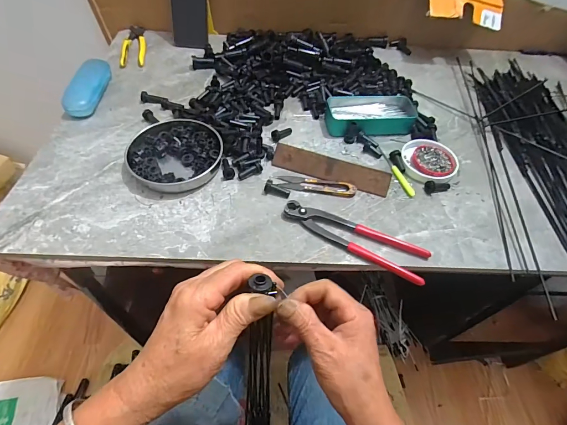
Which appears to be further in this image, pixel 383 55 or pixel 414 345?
pixel 414 345

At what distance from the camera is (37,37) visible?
148.5 centimetres

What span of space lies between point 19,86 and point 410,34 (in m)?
1.665

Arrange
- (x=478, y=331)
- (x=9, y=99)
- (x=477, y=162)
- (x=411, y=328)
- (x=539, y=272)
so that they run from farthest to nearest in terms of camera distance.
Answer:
(x=9, y=99) → (x=478, y=331) → (x=411, y=328) → (x=477, y=162) → (x=539, y=272)

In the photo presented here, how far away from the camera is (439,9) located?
688 millimetres

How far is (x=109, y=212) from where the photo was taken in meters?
0.453

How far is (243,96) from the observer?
0.615m

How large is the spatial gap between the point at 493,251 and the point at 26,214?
0.646 metres

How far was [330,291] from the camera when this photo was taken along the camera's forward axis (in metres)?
0.289

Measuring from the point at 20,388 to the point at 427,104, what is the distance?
1391mm

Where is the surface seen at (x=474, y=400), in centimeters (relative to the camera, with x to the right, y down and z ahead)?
(63.5, 62.5, 108.0)

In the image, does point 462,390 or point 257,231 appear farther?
point 462,390

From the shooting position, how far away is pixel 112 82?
25.43 inches

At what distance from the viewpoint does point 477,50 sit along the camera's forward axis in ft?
2.938

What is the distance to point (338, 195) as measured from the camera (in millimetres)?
490

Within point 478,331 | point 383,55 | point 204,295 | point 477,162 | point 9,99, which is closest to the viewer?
point 204,295

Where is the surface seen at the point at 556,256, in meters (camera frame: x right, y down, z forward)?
(0.381, 0.061, 0.453)

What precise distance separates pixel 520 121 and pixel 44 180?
0.836 metres

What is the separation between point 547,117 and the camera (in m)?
0.630

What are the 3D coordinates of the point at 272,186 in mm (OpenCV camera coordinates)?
(-17, -39, 478)

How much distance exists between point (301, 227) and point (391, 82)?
0.424 meters

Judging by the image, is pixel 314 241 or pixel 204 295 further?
pixel 314 241

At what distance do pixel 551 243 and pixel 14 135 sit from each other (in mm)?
2015
